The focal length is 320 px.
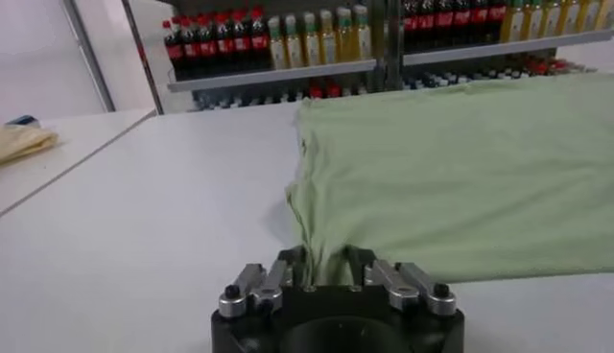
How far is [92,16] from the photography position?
1841mm

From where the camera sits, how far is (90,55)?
6.154ft

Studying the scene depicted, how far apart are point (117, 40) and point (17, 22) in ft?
1.494

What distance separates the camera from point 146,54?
1232 millimetres

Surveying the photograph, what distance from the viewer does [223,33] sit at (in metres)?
1.114

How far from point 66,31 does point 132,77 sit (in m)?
0.389

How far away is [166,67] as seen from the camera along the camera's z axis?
131.5 centimetres

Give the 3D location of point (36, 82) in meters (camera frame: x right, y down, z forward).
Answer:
(-1.414, -0.516, 1.641)

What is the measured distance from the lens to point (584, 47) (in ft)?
4.258

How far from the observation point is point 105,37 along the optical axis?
1.900 m

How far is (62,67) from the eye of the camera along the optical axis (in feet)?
5.791

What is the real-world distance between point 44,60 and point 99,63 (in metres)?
0.320

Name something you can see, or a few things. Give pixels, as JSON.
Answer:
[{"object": "shirt", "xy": [460, 163]}]

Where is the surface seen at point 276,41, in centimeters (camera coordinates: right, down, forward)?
(-10.8, -49.9, 112.6)
